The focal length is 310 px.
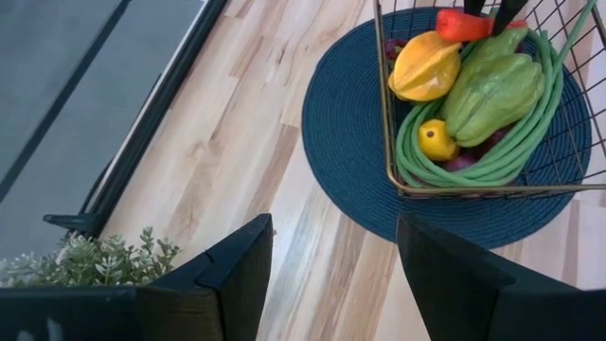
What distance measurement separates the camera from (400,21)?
49.3 cm

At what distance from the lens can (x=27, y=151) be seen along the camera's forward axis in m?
1.613

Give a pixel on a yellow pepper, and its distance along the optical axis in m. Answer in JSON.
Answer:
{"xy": [427, 65], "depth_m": 0.339}

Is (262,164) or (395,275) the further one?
(262,164)

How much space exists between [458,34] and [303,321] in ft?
1.217

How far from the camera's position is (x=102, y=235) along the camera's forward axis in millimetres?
447

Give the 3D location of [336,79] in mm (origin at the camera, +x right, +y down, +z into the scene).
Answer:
(48, -146, 475)

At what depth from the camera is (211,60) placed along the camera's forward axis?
1.719ft

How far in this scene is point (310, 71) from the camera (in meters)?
0.488

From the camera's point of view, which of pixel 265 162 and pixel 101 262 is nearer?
pixel 101 262

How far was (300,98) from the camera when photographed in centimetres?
47.4

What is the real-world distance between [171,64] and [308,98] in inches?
9.56

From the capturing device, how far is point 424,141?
34.0 centimetres

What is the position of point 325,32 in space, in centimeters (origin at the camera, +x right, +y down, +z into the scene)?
(3.2, -23.5, 51.0)

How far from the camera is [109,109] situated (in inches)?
63.84

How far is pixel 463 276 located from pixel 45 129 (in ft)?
7.056

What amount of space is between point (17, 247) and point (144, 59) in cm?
112.4

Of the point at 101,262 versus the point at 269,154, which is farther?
the point at 269,154
